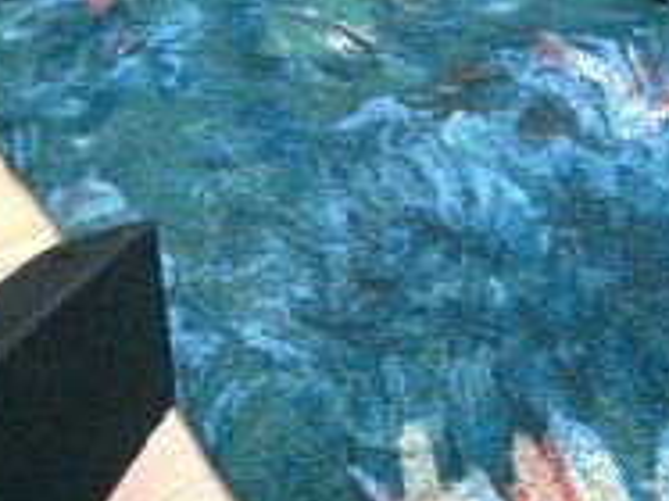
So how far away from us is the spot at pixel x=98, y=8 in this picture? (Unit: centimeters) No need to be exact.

~20 cm

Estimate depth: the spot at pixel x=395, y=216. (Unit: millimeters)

~166 mm

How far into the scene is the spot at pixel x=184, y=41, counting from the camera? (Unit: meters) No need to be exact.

~0.20 m

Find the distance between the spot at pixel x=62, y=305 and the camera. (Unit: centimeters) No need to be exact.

~7 cm

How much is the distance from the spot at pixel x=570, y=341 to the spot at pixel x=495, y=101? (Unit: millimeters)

~75 mm

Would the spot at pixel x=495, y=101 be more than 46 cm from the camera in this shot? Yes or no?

no

